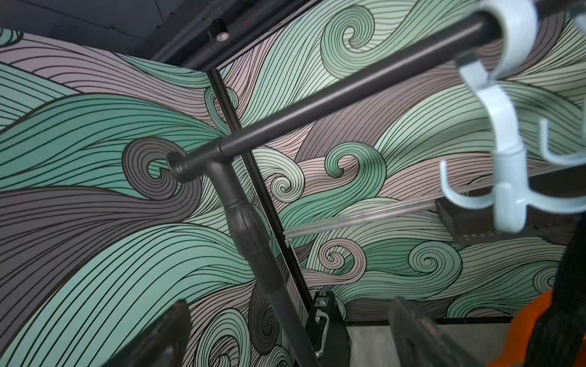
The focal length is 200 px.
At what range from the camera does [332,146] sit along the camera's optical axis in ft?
2.043

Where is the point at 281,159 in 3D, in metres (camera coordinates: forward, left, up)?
(0.682, 0.027, 0.086)

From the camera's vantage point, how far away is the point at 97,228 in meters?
0.306

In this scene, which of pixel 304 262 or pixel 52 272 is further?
pixel 304 262

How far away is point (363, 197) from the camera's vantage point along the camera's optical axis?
642 mm

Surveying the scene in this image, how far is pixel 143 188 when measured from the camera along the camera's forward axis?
38.0cm

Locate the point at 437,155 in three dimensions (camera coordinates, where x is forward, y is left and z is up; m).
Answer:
(0.549, -0.398, 0.080)

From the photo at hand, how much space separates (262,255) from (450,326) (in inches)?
29.65

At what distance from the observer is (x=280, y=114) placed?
6.28 inches

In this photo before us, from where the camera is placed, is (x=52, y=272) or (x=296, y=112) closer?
(x=296, y=112)

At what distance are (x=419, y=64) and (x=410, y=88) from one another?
0.487 m

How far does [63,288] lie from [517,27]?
47.7cm

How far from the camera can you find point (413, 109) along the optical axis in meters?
0.535

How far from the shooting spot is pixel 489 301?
24.39 inches

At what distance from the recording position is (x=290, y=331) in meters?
0.212

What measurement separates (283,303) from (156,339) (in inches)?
5.85

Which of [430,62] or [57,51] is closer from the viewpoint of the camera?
[430,62]

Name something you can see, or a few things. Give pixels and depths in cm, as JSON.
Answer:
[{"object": "rack", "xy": [316, 107], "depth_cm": 15.1}]
